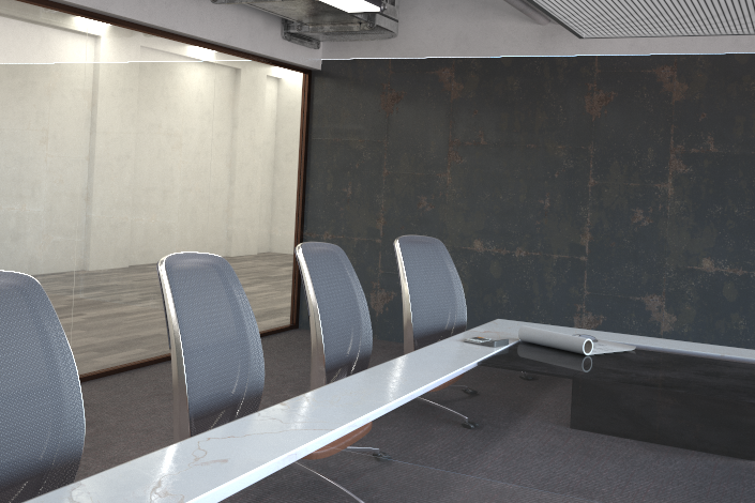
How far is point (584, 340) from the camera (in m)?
4.22
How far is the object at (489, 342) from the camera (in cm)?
417.4
